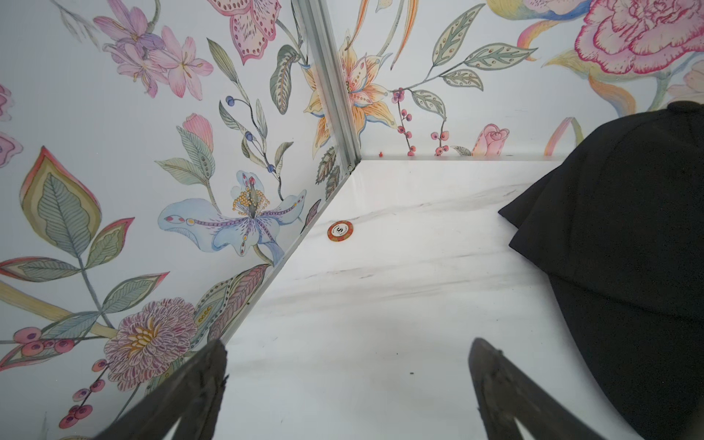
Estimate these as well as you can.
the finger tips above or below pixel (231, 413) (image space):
above
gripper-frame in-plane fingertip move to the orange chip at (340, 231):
left: 1.2 cm, down: 9.8 cm
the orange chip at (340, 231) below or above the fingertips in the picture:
above
